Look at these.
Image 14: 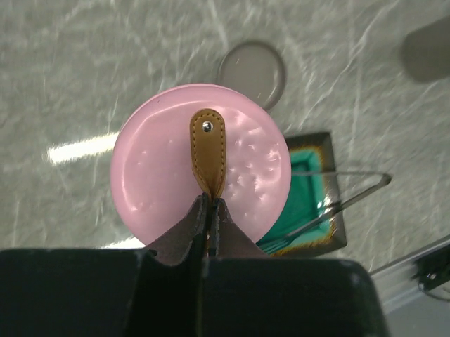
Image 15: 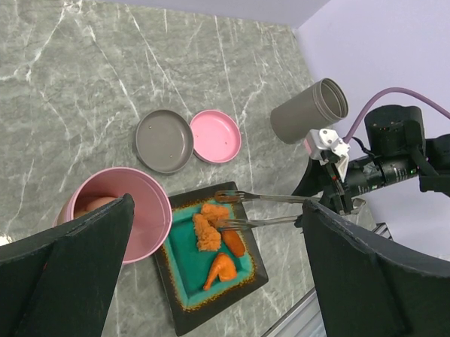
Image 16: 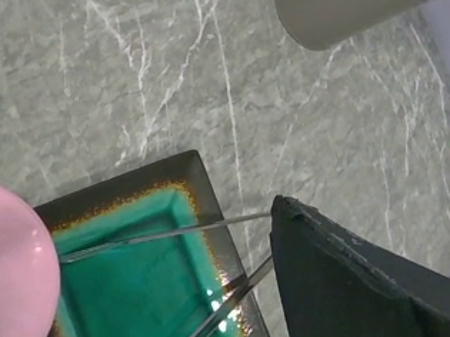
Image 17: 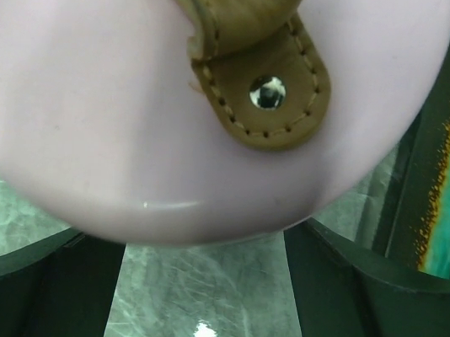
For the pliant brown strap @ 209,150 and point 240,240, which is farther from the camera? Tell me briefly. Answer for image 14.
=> The pliant brown strap @ 209,150 sits farther back.
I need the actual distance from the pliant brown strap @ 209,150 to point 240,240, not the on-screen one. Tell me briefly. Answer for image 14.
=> It's about 6.8 centimetres.
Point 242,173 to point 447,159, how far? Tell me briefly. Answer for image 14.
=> roughly 62.2 centimetres
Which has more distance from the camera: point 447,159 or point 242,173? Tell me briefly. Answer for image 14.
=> Farther: point 447,159
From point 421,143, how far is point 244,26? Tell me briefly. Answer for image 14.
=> 42.3 centimetres or so.
